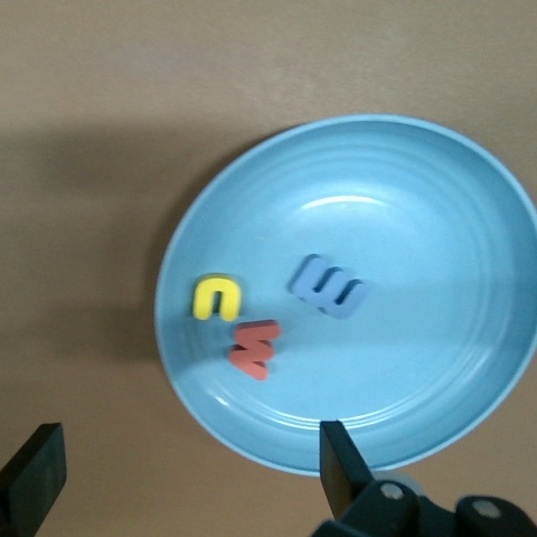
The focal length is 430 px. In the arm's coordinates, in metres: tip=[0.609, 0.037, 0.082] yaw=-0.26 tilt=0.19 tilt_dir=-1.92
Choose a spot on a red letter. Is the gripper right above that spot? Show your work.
Red letter: pixel (255, 348)
Going straight down, the gripper lands at: (202, 336)
Gap right in the image: about 0.029 m
Gap up in the image: about -0.008 m
Image right, in the arm's axes = (cos(yaw), sin(yaw)) = (cos(-0.26), sin(-0.26)) = (0.966, -0.257)
Image up, in the arm's axes = (-sin(yaw), cos(yaw)) = (0.257, 0.966)
Move = gap right * image right + gap up * image up = 0.029 * (0.966, -0.257) + (-0.008) * (0.257, 0.966) = (0.026, -0.015) m
Target = tip + move = (0.609, 0.037) + (0.026, -0.015) = (0.635, 0.022) m
Distance to move = sqrt(0.026^2 + (-0.015)^2) = 0.030 m
Lined up (within 0.02 m)? 0.030 >= 0.02, so no
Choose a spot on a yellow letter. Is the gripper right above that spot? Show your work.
Yellow letter: pixel (217, 282)
Going straight down, the gripper lands at: (202, 336)
Gap right in the image: about 0.008 m
Gap up in the image: about 0.032 m
Image right, in the arm's axes = (cos(yaw), sin(yaw)) = (cos(-0.26), sin(-0.26)) = (0.966, -0.257)
Image up, in the arm's axes = (-sin(yaw), cos(yaw)) = (0.257, 0.966)
Move = gap right * image right + gap up * image up = 0.008 * (0.966, -0.257) + 0.032 * (0.257, 0.966) = (0.016, 0.029) m
Target = tip + move = (0.609, 0.037) + (0.016, 0.029) = (0.625, 0.066) m
Distance to move = sqrt(0.016^2 + 0.029^2) = 0.033 m
Lined up (within 0.02 m)? 0.033 >= 0.02, so no
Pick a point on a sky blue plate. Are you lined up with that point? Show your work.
Sky blue plate: pixel (442, 369)
Going straight down, the gripper lands at: (202, 336)
Gap right in the image: about 0.136 m
Gap up in the image: about -0.024 m
Image right, in the arm's axes = (cos(yaw), sin(yaw)) = (cos(-0.26), sin(-0.26)) = (0.966, -0.257)
Image up, in the arm's axes = (-sin(yaw), cos(yaw)) = (0.257, 0.966)
Move = gap right * image right + gap up * image up = 0.136 * (0.966, -0.257) + (-0.024) * (0.257, 0.966) = (0.125, -0.058) m
Target = tip + move = (0.609, 0.037) + (0.125, -0.058) = (0.734, -0.021) m
Distance to move = sqrt(0.125^2 + (-0.058)^2) = 0.138 m
Lined up (within 0.02 m)? 0.138 >= 0.02, so no
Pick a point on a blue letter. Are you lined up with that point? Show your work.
Blue letter: pixel (329, 285)
Going straight down, the gripper lands at: (202, 336)
Gap right in the image: about 0.067 m
Gap up in the image: about 0.029 m
Image right, in the arm's axes = (cos(yaw), sin(yaw)) = (cos(-0.26), sin(-0.26)) = (0.966, -0.257)
Image up, in the arm's axes = (-sin(yaw), cos(yaw)) = (0.257, 0.966)
Move = gap right * image right + gap up * image up = 0.067 * (0.966, -0.257) + 0.029 * (0.257, 0.966) = (0.072, 0.011) m
Target = tip + move = (0.609, 0.037) + (0.072, 0.011) = (0.681, 0.048) m
Distance to move = sqrt(0.072^2 + 0.011^2) = 0.073 m
Lined up (within 0.02 m)? 0.073 >= 0.02, so no
